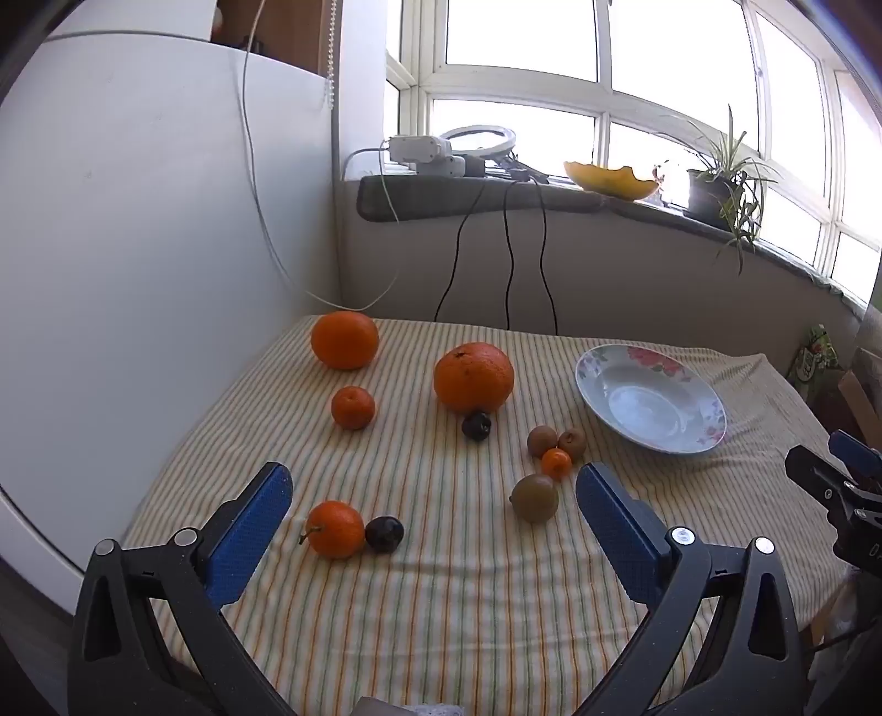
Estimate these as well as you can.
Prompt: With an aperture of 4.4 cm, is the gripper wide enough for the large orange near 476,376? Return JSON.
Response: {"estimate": false}

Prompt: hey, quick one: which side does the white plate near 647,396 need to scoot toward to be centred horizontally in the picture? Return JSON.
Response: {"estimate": "left"}

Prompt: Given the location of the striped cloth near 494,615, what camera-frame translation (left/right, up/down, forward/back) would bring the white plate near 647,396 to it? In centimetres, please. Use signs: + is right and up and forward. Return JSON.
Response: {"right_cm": -19.6, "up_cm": -11.3, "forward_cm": -15.8}

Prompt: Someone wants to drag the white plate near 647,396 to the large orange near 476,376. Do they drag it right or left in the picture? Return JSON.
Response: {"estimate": "left"}

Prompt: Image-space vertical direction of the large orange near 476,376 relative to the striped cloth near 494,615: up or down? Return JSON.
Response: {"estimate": "up"}

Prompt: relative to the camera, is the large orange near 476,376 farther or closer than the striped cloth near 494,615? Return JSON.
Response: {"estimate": "farther"}

